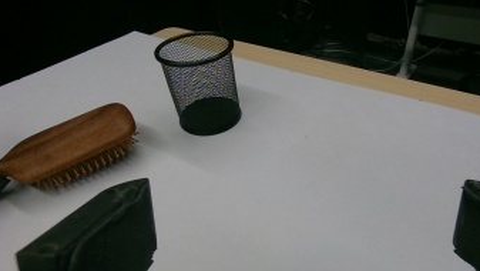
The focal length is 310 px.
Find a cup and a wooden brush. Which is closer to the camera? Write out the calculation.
Cup: at (217, 113), depth ~ 37.4 cm
Wooden brush: at (69, 151), depth ~ 32.2 cm
Compare the depths: 32.2 < 37.4
Closer: wooden brush
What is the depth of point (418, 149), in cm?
35.1
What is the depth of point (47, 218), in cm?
30.7
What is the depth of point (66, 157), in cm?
31.9
